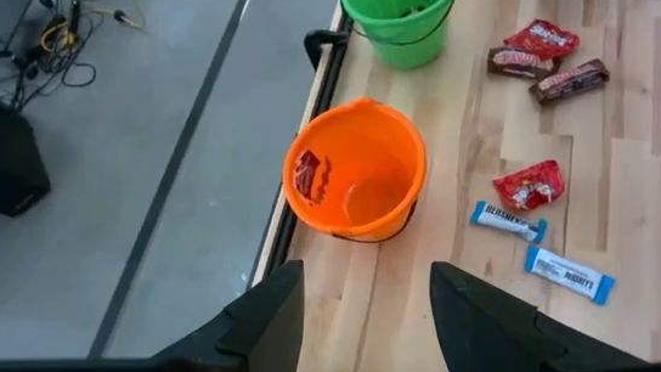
Camera-to-red crinkly candy packet at pixel [541, 39] range? Measure in cm.
Answer: around 57.2 cm
Hey, how wide's the red crinkly candy packet at pixel [541, 39]? Measure in cm.
Answer: around 8.1 cm
Tell me the distance from the camera to the orange basket. Measure in cm.
Answer: around 55.7 cm
